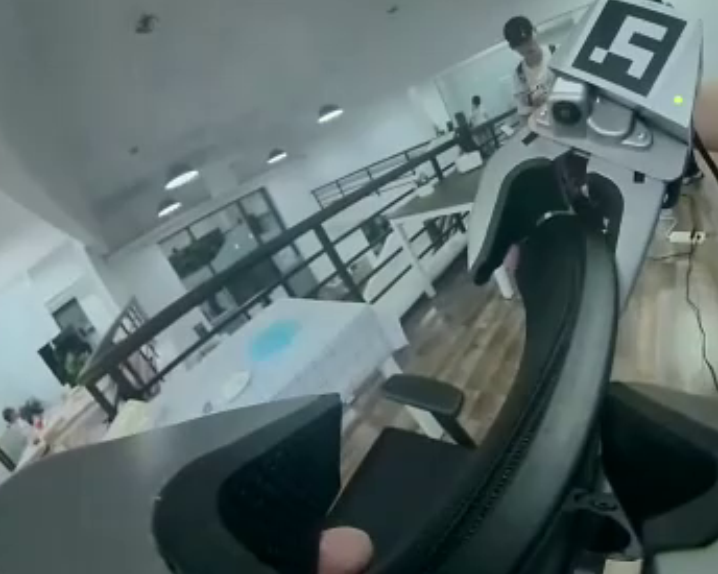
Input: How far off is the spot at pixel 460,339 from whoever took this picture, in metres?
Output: I'd estimate 1.969 metres.
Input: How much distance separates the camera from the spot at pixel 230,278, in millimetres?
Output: Looks like 1994 millimetres.
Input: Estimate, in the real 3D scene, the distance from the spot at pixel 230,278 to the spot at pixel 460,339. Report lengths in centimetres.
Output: About 146.4 centimetres apart.
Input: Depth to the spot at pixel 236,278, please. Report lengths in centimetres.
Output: 201.5 centimetres from the camera.
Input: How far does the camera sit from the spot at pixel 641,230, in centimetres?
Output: 12.2 centimetres or so.
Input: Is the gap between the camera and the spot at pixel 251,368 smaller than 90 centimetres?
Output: no
